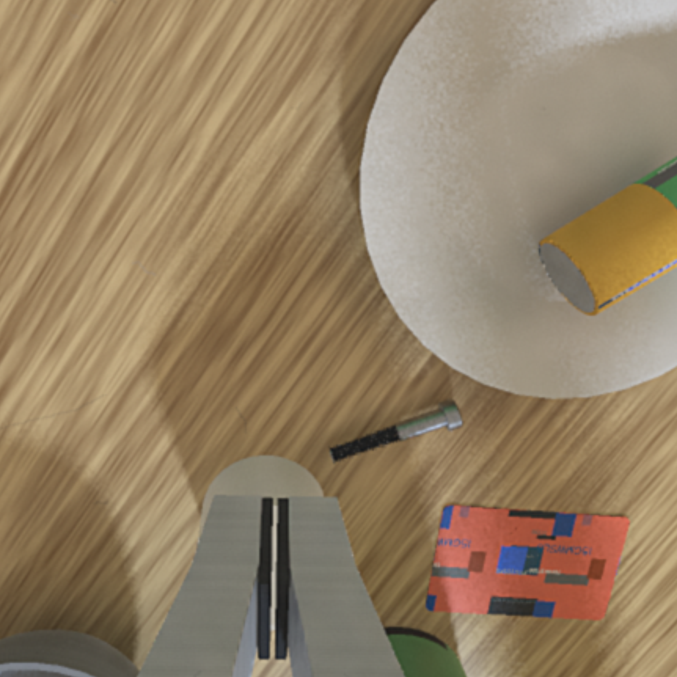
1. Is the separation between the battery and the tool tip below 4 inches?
No
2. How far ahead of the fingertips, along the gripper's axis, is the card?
4.3 inches
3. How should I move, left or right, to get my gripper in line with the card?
Right
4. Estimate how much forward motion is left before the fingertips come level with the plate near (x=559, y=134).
5.6 inches
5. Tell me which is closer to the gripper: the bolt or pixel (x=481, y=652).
The bolt
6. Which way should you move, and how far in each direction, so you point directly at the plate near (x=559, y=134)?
Right 4.1 inches; up 2.3 inches
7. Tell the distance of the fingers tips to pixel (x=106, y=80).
6.8 inches
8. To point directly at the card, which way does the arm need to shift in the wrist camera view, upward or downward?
Down
